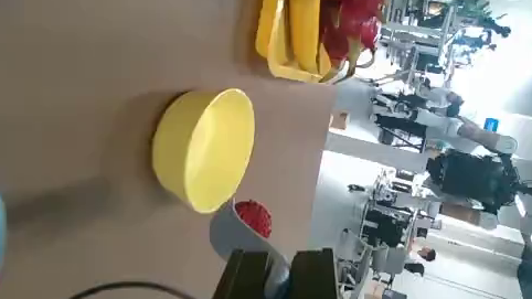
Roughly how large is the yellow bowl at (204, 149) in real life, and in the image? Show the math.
Physical size ≈ 11.0 cm
Edges: (203, 92), (203, 213)
Size in the image = 213 - 92 = 121 px
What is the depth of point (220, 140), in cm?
45.0
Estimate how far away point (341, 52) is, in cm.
60.5
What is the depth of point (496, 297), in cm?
608.2
